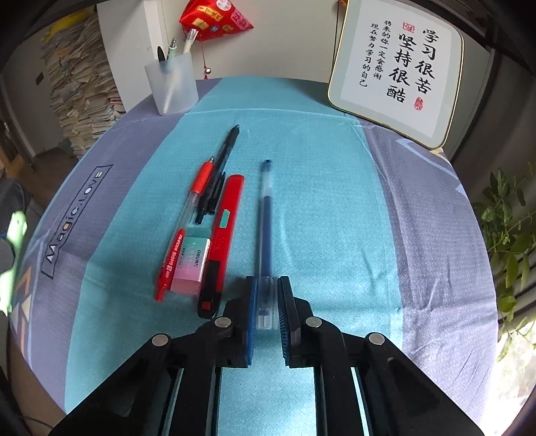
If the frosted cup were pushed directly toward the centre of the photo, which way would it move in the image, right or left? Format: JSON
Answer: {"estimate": "right"}
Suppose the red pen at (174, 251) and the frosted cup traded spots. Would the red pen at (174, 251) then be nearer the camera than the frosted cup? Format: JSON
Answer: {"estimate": "no"}
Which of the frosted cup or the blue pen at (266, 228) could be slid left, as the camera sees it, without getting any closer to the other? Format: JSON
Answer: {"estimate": "the frosted cup"}
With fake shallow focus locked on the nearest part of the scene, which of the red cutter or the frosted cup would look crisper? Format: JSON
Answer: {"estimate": "the red cutter"}
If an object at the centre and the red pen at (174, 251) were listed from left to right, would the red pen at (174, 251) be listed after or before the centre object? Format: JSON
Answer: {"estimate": "before"}
